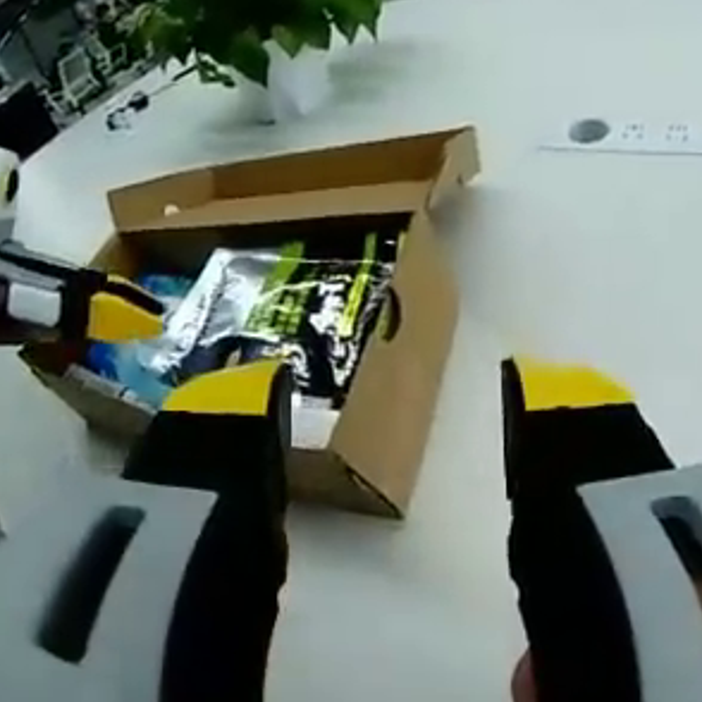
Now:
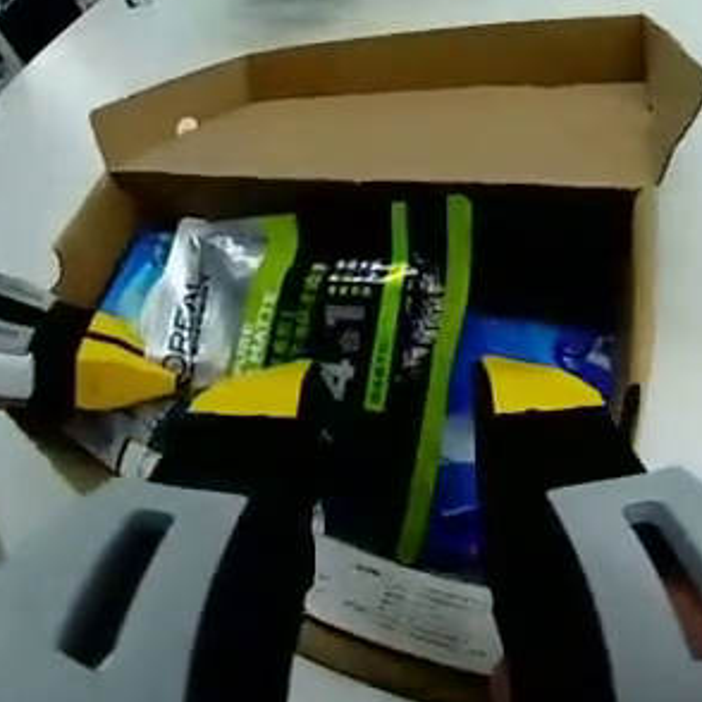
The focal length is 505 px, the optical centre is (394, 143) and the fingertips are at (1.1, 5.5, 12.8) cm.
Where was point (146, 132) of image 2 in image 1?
[144, 210]
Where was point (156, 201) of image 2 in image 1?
[150, 256]
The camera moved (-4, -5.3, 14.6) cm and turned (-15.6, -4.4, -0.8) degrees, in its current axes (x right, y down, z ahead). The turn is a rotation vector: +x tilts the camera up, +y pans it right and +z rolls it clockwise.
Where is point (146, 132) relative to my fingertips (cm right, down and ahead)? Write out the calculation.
In image 1: (144, 210)
Lens distortion: too large to triangulate
Depth by eye ≈ 30.6 cm
Right of the camera ≈ -16.4 cm
Down from the camera ≈ -0.7 cm
From the fingertips = (right, down, depth) - fingertips = (-16.4, -0.7, 30.6) - (1.1, 5.5, 12.8) = (-17.5, -6.2, 17.8) cm
Between the fingers? no
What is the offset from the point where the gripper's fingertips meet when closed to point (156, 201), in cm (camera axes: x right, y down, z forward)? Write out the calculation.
In image 1: (150, 256)
Lens distortion: too large to triangulate
Depth by eye ≈ 27.4 cm
Right of the camera ≈ -14.1 cm
Down from the camera ≈ 3.4 cm
From the fingertips = (right, down, depth) - fingertips = (-14.1, 3.4, 27.4) - (1.1, 5.5, 12.8) = (-15.2, -2.1, 14.6) cm
Between the fingers? no
